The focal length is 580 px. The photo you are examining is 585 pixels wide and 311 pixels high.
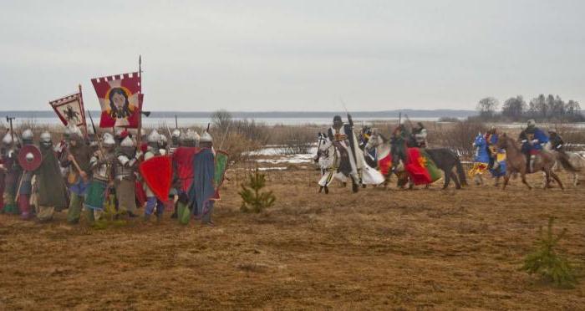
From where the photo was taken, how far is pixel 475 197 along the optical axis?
14102 millimetres

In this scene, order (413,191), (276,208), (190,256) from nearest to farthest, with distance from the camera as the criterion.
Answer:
(190,256), (276,208), (413,191)

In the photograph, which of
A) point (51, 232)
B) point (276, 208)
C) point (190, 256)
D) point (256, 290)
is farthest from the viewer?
point (276, 208)

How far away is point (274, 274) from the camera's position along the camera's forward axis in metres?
7.32

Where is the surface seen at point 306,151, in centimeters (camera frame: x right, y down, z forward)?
(75, -21, 3181)

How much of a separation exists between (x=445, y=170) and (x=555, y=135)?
10.5ft

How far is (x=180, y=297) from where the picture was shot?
250 inches

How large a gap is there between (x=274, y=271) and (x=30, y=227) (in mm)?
5387

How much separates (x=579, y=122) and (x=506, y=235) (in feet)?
216

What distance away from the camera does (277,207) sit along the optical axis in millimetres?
12648

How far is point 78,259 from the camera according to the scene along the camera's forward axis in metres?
8.13

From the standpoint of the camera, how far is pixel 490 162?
16609 millimetres

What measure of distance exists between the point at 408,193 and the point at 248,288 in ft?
29.8

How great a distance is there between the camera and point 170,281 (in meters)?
6.97

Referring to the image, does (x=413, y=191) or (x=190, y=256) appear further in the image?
(x=413, y=191)

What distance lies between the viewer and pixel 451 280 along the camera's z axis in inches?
273

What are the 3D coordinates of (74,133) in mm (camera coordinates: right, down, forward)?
(-3995, -406, 10688)

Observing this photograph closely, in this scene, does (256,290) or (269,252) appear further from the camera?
(269,252)

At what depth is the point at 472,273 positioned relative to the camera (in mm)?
7254

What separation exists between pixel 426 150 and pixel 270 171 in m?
6.87

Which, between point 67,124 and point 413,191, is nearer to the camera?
point 67,124

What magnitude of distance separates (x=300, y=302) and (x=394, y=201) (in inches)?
297

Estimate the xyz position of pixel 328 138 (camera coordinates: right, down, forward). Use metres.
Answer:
(0.90, -0.43, 14.70)
